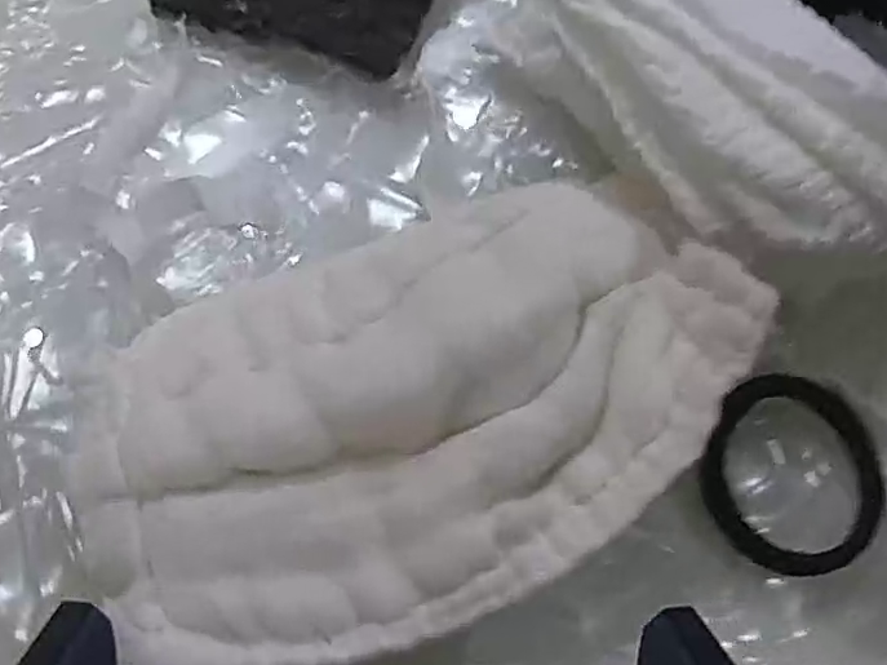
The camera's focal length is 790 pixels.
Query: Measure the width of the curved white quilted cloth near (398, 434) from the image. Give it in cm.
Result: 8.2
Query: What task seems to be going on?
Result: Perhaps picking up or sorting soft items
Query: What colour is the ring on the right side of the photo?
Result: The ring is black.
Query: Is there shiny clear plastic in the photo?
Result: Yes, there is.
